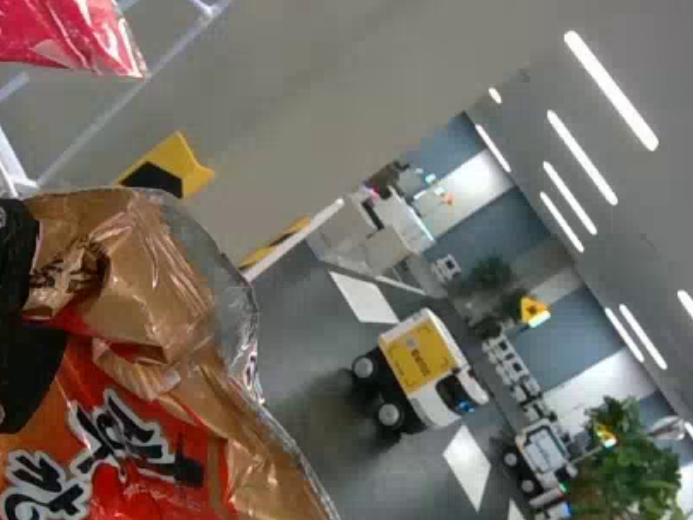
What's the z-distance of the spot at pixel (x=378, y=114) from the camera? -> roughly 1.69 m
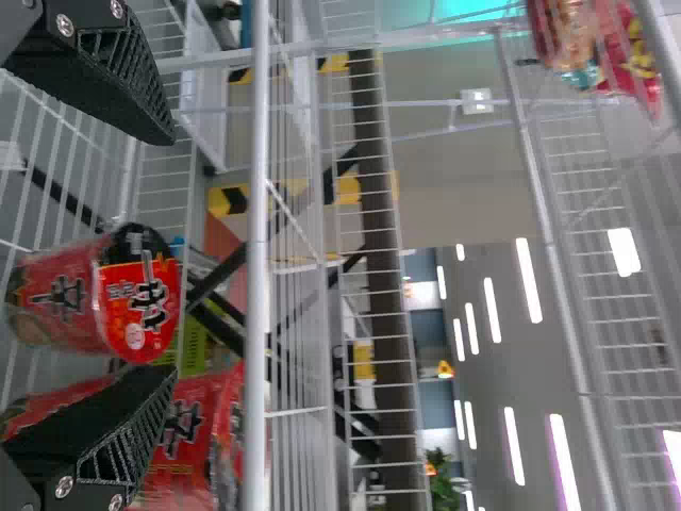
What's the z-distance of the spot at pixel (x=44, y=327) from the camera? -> roughly 0.36 m
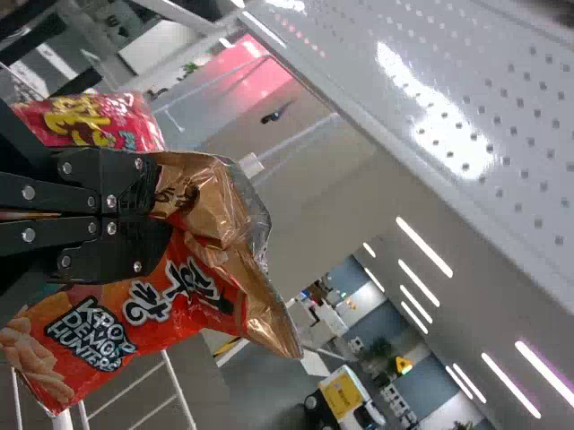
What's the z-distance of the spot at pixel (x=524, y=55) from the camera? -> roughly 0.30 m
